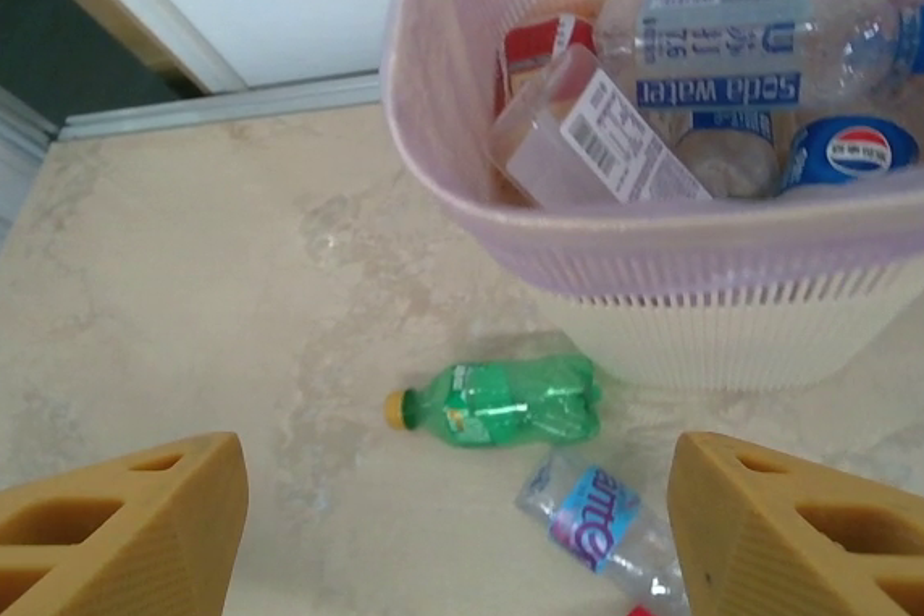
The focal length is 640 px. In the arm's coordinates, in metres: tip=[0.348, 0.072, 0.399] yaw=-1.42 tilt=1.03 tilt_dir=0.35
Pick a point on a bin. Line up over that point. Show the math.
Bin: at (667, 238)
Going straight down, the gripper lands at: (641, 568)
Error right in the image ≈ 0.039 m
Error up in the image ≈ 0.083 m
Image right, in the arm's axes = (cos(yaw), sin(yaw)) = (cos(-1.42), sin(-1.42)) = (0.150, -0.989)
Image up, in the arm's axes = (-sin(yaw), cos(yaw)) = (0.989, 0.150)
Move = error right · image right + error up · image up = 0.039 · (0.150, -0.989) + 0.083 · (0.989, 0.150) = (0.088, -0.026) m
New position = tip + move = (0.348, 0.072) + (0.088, -0.026) = (0.436, 0.046) m
Distance to move = √(0.088² + (-0.026)²) = 0.092 m
Lined up already (within 0.02 m)? 0.092 ≥ 0.02, so no
